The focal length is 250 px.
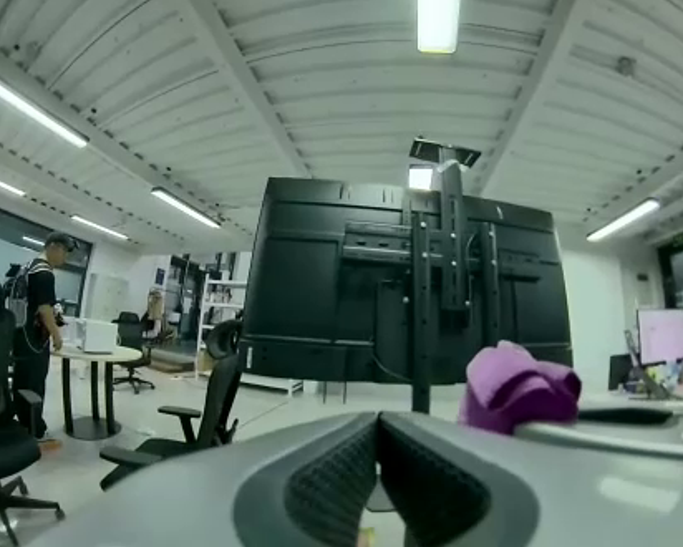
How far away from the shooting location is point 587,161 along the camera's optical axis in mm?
1653

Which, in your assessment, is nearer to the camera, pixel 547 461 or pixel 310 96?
pixel 547 461

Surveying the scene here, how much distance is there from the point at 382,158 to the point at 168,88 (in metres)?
1.99

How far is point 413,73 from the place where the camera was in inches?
55.25

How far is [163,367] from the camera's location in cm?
459.2

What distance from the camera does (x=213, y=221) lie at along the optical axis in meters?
3.37

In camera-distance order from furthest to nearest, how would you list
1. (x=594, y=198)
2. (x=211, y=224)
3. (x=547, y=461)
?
(x=211, y=224)
(x=594, y=198)
(x=547, y=461)

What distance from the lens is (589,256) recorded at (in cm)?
259.2

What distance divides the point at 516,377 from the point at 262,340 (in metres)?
0.69

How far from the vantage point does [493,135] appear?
5.808 feet

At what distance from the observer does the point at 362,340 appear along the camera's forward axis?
27.35 inches

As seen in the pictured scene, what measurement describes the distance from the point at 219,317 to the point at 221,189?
96.23 inches

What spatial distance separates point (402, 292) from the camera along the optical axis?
2.319 feet

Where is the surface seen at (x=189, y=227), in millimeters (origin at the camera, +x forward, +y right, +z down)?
(4362, -2849, -868)

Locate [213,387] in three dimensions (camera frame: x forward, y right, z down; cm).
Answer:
(82.2, -47.8, 40.8)

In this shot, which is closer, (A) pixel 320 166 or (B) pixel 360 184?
(B) pixel 360 184

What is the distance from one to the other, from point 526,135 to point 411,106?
100.8 cm
